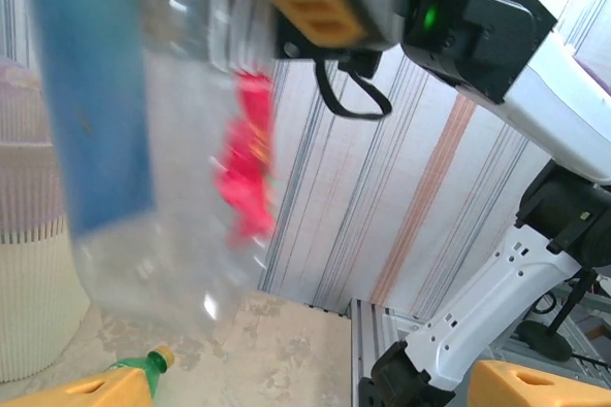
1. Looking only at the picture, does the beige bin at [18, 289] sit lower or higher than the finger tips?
higher
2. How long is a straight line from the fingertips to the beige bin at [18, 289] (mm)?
413
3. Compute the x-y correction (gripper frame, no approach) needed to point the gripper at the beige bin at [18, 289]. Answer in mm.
284 to the left; 150 down
